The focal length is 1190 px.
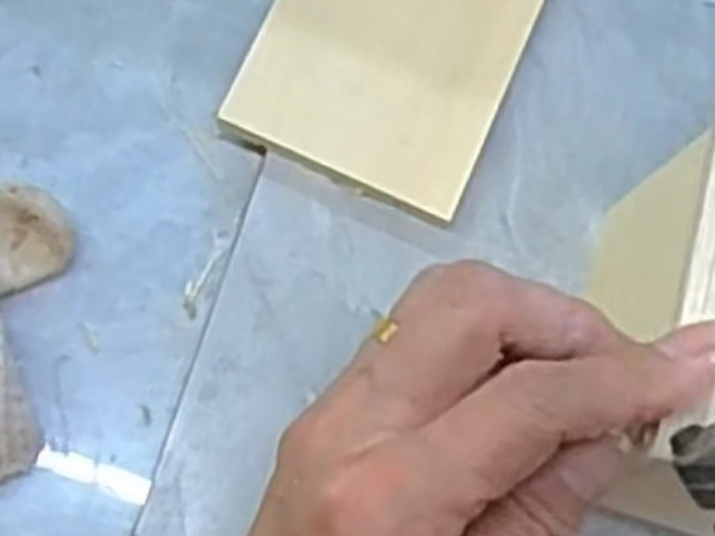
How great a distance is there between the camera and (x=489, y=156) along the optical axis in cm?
36.4

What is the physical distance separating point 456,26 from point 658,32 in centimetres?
6.7

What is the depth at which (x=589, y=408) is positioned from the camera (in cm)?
25.5

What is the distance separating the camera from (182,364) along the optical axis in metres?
0.34

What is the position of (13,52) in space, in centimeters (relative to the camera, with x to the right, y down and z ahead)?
(-10.6, -6.7, 35.6)

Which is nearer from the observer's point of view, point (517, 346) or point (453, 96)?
point (517, 346)

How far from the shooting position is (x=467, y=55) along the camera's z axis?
361 mm

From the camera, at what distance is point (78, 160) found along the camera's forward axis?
1.150 feet

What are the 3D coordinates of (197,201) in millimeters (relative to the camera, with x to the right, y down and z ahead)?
(-48, -20, 353)

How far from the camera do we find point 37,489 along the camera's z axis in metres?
0.33

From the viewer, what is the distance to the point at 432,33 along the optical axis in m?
0.36

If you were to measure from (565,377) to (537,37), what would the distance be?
15.1 cm

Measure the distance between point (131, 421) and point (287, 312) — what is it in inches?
2.14

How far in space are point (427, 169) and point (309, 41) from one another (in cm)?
5.2

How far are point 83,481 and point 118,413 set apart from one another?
2.1cm

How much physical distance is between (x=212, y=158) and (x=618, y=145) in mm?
122

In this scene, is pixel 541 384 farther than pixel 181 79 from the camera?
No

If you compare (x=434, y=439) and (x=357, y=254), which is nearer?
(x=434, y=439)

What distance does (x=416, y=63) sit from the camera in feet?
1.17

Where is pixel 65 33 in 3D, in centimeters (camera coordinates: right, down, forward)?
(-9.1, -7.3, 36.1)

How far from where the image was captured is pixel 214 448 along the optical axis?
329 mm
